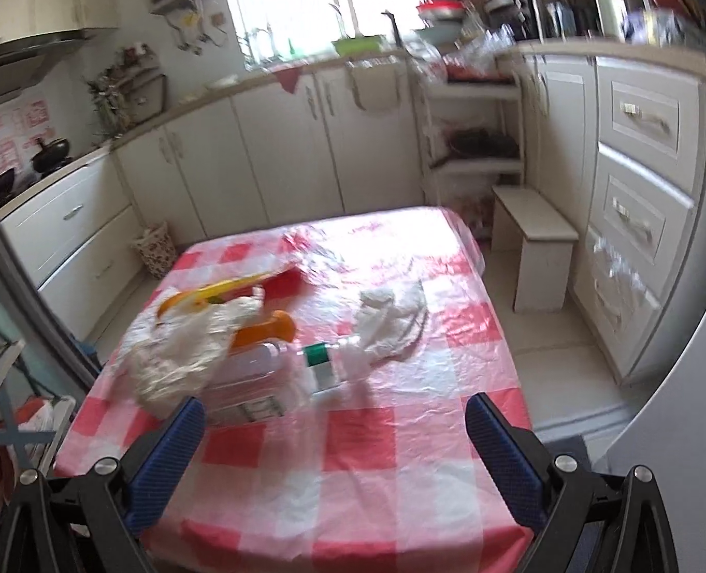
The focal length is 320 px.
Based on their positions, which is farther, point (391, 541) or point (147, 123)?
point (147, 123)

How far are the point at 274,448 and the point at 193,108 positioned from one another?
141.9 centimetres

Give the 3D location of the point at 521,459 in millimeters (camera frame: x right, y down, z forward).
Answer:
(47, 46, 69)

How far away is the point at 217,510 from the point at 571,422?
70.1 centimetres

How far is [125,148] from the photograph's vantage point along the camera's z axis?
3.851 feet

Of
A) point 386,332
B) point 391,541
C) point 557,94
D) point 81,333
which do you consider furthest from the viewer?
point 81,333

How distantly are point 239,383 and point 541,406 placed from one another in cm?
66.1

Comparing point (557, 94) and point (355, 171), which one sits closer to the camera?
point (557, 94)

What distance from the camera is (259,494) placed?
189 millimetres

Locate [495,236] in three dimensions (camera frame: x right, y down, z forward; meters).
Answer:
(0.508, -0.185, 1.048)

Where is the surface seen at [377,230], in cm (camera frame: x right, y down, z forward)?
(3.9, -8.7, 48.7)

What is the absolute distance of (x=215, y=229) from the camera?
1.473 m

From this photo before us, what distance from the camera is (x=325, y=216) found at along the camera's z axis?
143.3 cm

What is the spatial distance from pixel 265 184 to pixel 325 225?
953 millimetres

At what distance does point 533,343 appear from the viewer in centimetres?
73.5

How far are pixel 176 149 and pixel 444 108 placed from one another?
46.11 inches

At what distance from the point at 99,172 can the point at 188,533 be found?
1636mm

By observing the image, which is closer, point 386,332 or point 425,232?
point 386,332

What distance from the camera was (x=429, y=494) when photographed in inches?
6.79

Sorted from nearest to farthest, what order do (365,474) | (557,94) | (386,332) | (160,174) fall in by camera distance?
1. (365,474)
2. (386,332)
3. (557,94)
4. (160,174)

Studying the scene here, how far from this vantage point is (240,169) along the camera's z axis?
129.4 centimetres

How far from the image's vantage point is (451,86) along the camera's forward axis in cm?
86.7

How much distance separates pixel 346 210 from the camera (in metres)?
1.409
